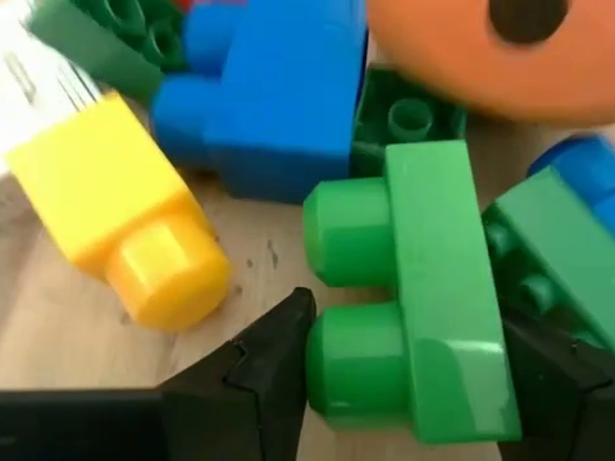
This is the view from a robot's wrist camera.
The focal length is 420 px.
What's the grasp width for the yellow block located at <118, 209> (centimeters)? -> 3.0cm
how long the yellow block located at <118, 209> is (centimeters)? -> 6.0cm
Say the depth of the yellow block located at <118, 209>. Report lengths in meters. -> 0.098m
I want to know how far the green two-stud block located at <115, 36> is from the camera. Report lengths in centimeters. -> 11.7cm
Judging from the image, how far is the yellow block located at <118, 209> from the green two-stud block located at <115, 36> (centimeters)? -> 5.5cm
